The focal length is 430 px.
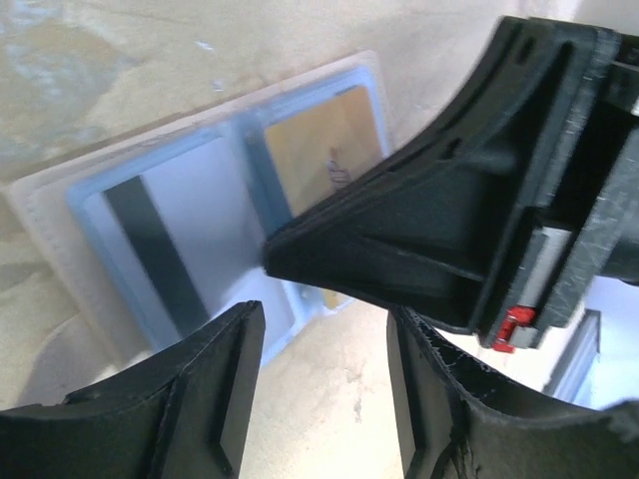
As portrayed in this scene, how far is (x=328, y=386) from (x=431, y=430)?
0.501 ft

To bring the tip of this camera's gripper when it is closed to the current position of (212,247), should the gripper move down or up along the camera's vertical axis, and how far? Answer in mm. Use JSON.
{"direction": "up", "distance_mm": 22}

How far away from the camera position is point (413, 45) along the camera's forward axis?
23.5 centimetres

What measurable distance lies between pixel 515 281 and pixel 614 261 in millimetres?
36

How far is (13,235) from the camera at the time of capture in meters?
0.124

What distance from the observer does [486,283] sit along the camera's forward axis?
0.140m

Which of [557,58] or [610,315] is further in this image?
[610,315]

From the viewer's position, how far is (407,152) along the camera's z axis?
0.497 feet

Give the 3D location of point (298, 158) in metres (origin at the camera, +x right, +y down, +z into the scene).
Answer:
(-0.008, -0.032, 0.170)

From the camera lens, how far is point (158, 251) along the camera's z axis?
147 millimetres

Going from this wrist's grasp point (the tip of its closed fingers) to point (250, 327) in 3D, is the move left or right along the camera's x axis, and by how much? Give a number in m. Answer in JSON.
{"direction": "left", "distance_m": 0.022}

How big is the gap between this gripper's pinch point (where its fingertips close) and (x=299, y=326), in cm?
5.5

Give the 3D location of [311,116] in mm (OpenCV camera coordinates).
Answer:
(-3, -48, 169)

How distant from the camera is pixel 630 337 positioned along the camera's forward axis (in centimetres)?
60.9

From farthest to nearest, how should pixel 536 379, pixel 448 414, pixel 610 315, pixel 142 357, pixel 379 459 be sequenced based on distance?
pixel 610 315
pixel 536 379
pixel 379 459
pixel 142 357
pixel 448 414

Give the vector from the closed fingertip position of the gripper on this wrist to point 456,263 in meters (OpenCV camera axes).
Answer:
(0.045, -0.017, -0.005)

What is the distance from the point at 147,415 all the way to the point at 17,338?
89mm

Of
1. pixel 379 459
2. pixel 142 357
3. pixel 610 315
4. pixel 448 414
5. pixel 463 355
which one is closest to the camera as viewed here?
pixel 448 414

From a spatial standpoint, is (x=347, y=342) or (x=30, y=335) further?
(x=347, y=342)

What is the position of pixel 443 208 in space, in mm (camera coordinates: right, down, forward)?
(42, -10, 141)

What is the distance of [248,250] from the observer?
170 millimetres

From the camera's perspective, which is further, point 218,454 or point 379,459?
point 379,459

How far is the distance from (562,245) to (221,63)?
13.2 cm

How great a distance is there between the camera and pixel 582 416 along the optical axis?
3.6 centimetres

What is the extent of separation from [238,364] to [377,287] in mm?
66

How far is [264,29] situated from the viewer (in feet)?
0.556

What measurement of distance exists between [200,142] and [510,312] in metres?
0.119
